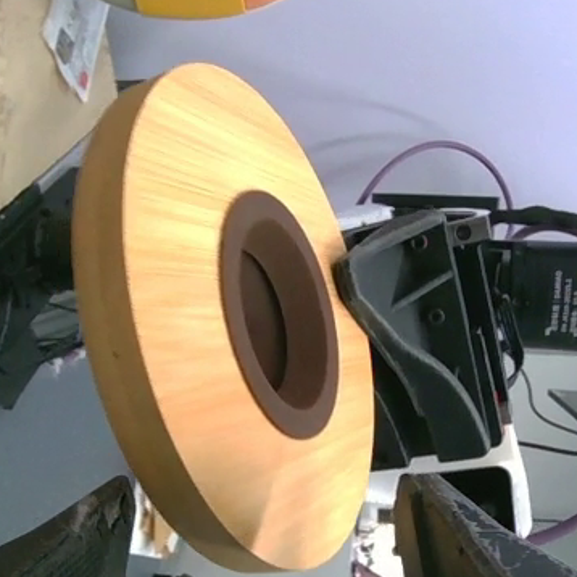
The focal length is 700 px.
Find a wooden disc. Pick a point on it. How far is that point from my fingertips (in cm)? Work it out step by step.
Where the fingertips would meet: at (278, 486), depth ≈ 14.8 cm
Wooden disc: at (226, 342), depth ≈ 13.9 cm
Ahead = object depth − fingertip depth = 13.9 − 14.8 = -0.9 cm
Right of the fingertips ≈ -1.0 cm
Down from the fingertips ≈ -3.0 cm
Straight-line distance = √(ahead² + right² + down²) = √((-0.9)² + (-1.0)² + (-3.0)²) = 3.3 cm
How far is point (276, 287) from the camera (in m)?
0.18
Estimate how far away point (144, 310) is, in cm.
11.5
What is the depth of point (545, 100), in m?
0.72
